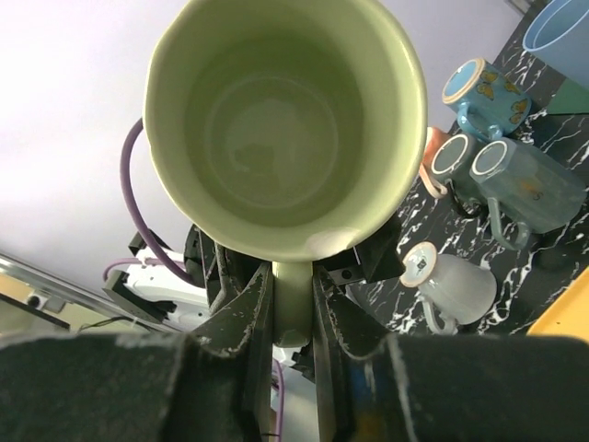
Q: will need to grip the blue mug near (490, 105), how wide is it
No need to be exact.
A: around 133mm
